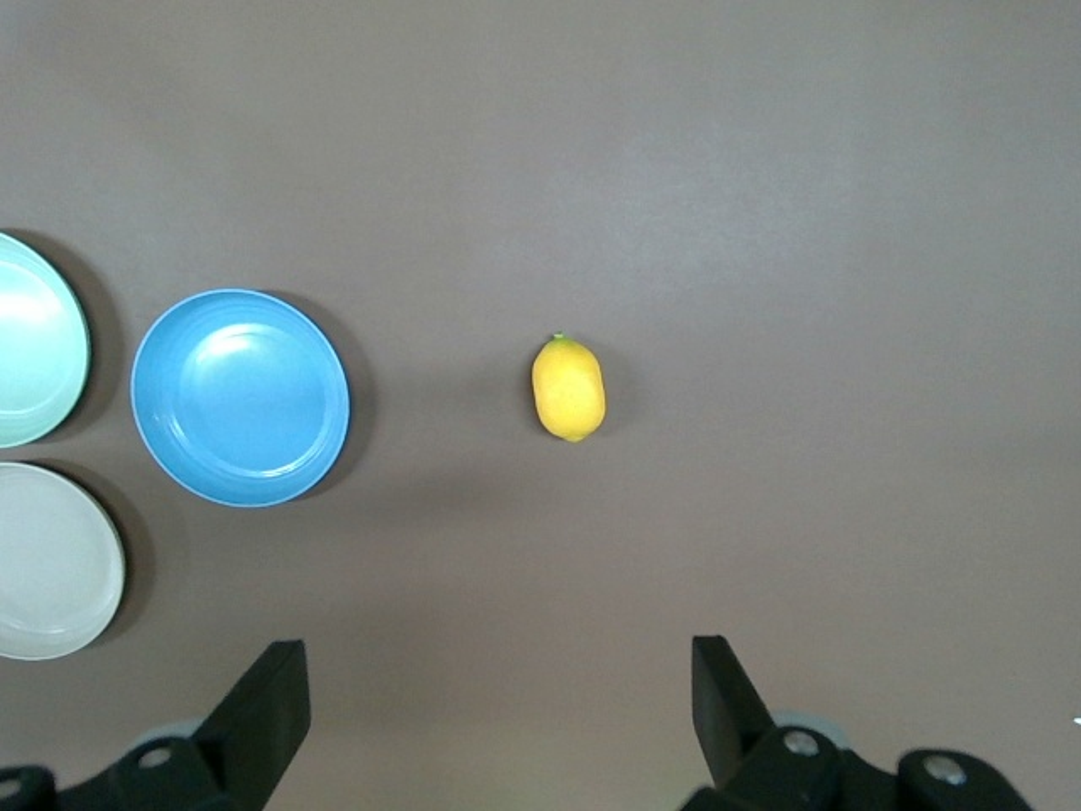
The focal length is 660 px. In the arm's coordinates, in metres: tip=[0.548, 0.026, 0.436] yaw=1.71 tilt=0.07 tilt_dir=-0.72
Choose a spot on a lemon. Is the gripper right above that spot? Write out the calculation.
Lemon: pixel (570, 386)
Where the gripper would land: (552, 405)
Offset right in the picture ≈ 0.013 m
Offset up in the picture ≈ 0.016 m
Picture right, in the arm's axes = (cos(yaw), sin(yaw)) = (cos(1.71), sin(1.71)) = (-0.139, 0.990)
Picture up, in the arm's axes = (-sin(yaw), cos(yaw)) = (-0.990, -0.139)
Move = offset right × picture right + offset up × picture up = 0.013 × (-0.139, 0.990) + 0.016 × (-0.990, -0.139) = (-0.018, 0.011) m
Target = tip + move = (0.548, 0.026) + (-0.018, 0.011) = (0.530, 0.037) m
Distance to move = √((-0.018)² + 0.011²) = 0.021 m
Lined up (within 0.02 m)? 0.021 ≥ 0.02, so no
